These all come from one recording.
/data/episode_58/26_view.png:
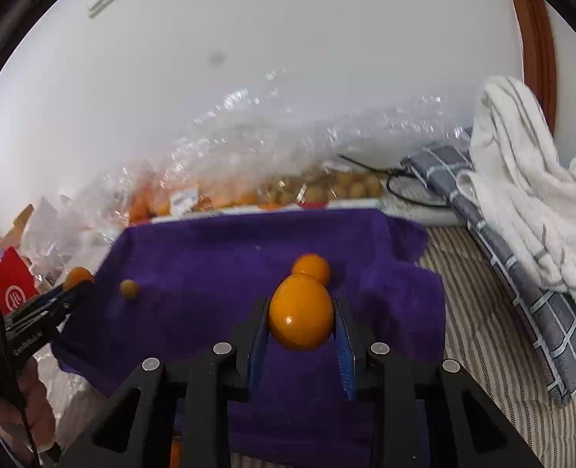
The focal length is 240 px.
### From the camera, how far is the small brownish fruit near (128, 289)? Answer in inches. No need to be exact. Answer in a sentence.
The camera is 8 inches from the small brownish fruit near (128, 289).

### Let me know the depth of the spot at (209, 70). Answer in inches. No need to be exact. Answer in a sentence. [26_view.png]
I'd estimate 12 inches.

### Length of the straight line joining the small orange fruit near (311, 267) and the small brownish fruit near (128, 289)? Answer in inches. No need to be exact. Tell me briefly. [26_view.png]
About 8 inches apart.

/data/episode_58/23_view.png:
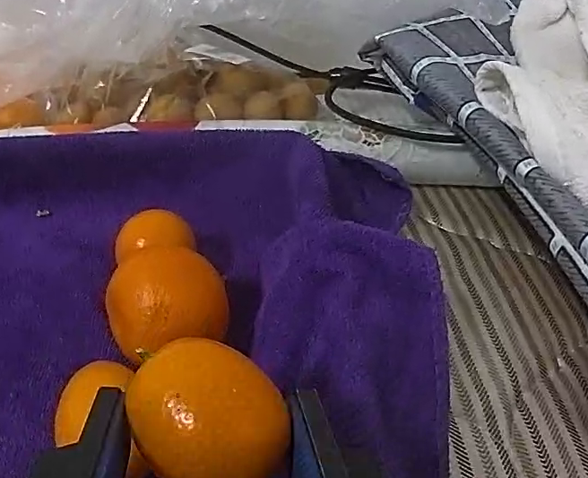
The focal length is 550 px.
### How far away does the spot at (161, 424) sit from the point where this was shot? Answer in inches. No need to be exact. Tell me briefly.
About 4 inches.

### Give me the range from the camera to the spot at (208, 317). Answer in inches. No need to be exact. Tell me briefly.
6 inches, roughly.

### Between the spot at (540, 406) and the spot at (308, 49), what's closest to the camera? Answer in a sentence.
The spot at (540, 406) is closer.

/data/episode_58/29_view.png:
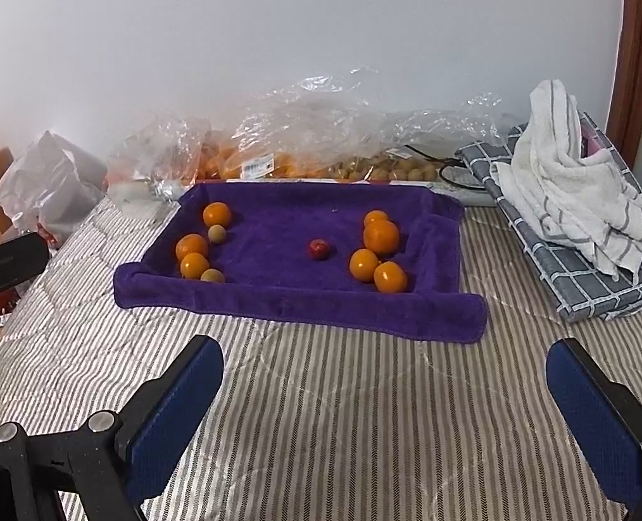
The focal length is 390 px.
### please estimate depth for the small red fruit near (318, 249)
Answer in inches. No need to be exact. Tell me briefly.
Depth: 17 inches.

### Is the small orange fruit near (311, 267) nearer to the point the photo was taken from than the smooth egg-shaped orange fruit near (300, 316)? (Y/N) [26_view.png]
N.

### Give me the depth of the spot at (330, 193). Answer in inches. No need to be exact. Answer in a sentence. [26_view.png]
I'd say 11 inches.

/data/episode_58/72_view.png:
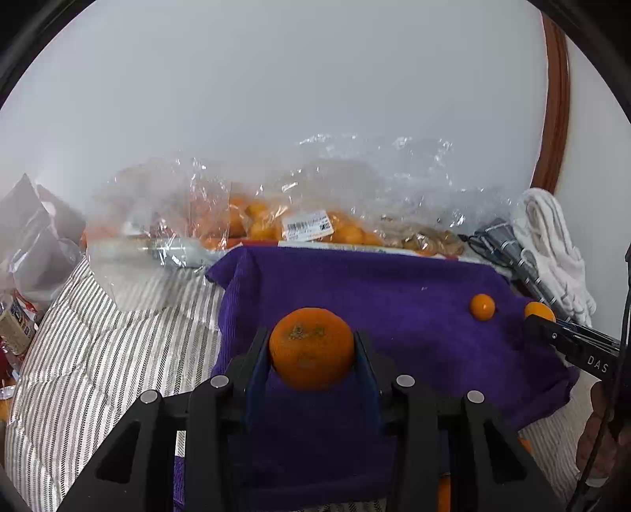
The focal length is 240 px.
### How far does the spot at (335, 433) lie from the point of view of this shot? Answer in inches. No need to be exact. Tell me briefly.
Looks like 5 inches.

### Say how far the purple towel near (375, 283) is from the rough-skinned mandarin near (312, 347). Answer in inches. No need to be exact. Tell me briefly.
Looks like 7 inches.

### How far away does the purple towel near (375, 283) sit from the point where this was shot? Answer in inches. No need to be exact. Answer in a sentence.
Its depth is about 10 inches.

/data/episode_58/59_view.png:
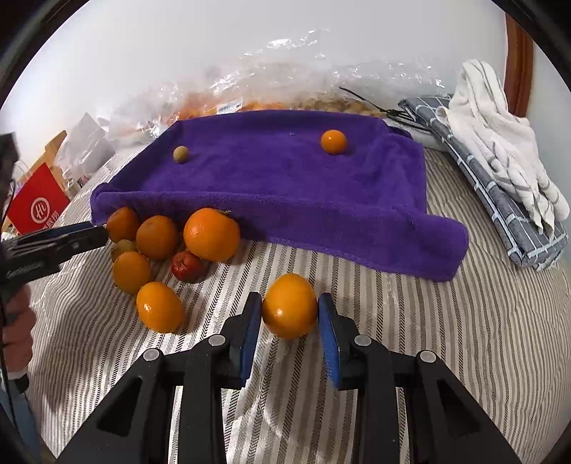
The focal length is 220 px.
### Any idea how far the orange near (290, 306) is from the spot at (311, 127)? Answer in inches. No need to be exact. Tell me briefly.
Best guess: 10 inches.

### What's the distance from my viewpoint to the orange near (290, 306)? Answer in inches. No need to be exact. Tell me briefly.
Looks like 4 inches.

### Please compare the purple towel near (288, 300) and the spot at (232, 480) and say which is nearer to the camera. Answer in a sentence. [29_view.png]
It looks like the spot at (232, 480) is nearer.

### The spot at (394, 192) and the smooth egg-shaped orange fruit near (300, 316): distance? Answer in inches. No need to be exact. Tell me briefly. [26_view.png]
Best guess: 8 inches.

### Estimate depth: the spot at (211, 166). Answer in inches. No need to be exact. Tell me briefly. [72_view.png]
Somewhere near 10 inches.

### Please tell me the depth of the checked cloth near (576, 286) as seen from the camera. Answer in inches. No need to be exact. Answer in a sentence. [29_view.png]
Its depth is about 13 inches.

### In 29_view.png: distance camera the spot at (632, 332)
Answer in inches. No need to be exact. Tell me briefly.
Looks like 12 inches.

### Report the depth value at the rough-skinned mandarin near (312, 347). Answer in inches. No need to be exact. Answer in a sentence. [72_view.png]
It's about 4 inches away.

